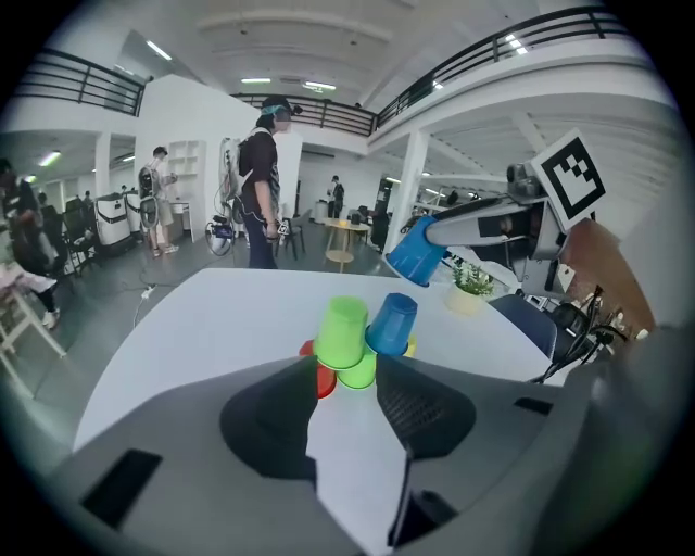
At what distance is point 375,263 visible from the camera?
3.402 metres

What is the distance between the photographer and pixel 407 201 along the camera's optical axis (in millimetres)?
2952

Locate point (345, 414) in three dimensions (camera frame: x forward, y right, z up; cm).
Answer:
(20.8, 0.1, -21.1)

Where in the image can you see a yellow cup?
(412, 346)

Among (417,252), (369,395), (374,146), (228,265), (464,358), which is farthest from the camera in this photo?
(374,146)

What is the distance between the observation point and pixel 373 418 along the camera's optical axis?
0.207 meters

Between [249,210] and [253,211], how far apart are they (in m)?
0.041

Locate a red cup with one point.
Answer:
(323, 377)

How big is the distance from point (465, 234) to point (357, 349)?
0.599 feet

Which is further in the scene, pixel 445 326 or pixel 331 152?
pixel 331 152

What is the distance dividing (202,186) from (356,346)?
4727mm

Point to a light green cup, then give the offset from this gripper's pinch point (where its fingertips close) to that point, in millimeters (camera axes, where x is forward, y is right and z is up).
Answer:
(342, 329), offset (77, -11, -9)

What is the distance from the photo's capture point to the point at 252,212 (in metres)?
1.028

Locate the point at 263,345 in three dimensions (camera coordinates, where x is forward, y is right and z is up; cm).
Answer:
(30.6, -16.8, -14.5)

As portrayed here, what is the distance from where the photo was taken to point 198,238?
10.120 ft

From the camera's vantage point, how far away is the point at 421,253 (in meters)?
0.179

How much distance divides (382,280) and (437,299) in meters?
0.227

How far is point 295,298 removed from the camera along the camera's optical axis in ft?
1.527

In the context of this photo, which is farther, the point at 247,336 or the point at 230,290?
the point at 230,290

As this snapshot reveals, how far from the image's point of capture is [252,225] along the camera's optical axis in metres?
1.086
